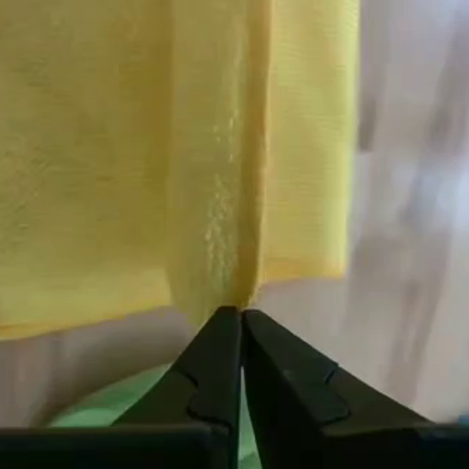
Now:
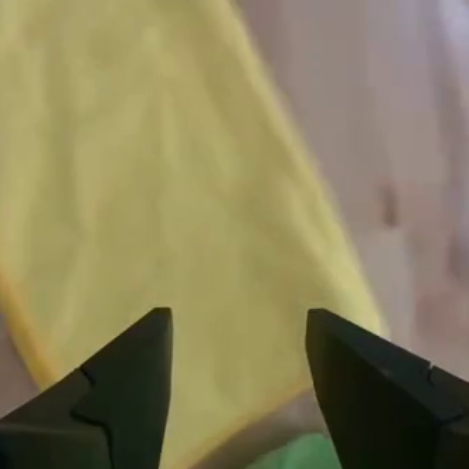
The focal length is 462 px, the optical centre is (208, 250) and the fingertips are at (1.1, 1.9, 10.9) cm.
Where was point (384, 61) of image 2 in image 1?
out of view
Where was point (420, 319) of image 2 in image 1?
[359, 256]
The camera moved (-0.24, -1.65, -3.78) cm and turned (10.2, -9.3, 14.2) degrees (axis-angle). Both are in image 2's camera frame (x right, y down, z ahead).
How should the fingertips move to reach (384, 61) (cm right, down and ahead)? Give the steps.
In image 1: out of view, so can't triangulate
Estimated depth ≈ 22.9 cm
Right of the camera ≈ 8.8 cm
Down from the camera ≈ -9.5 cm
Offset = (right, down, depth) - fingertips = (8.8, -9.5, 22.9) - (1.1, 1.9, 10.9) = (7.7, -11.4, 12.0) cm
Between the fingers? no
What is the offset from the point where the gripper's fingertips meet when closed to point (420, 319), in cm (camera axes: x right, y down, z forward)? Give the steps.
In image 1: (359, 256)
Lens distortion: small
Without the rotation = (359, 256) rotated by (-10.2, 9.3, -14.2) degrees = (456, 291)
Shift in x = 456 - 420 = 36 px
Pixels from centre = 456 - 208 = 248 px
Depth = (focal length · move right - pixels from centre · move ahead) / shift = (462 · (-0.24) - 248 · (-3.78)) / 36 = (-110.88 - (-937.44)) / 36 = 826.56 / 36 = 23.0 cm
Right of the camera = (x - centre x) · depth / focal length = (420 - 208) · 23.0 / 462 = 10.6 cm
Down from the camera = (y - centre y) · depth / focal length = (319 - 250) · 23.0 / 462 = 3.4 cm
Offset = (right, down, depth) - fingertips = (10.6, 3.4, 23.0) - (1.1, 1.9, 10.9) = (9.5, 1.5, 12.1) cm
Between the fingers? no
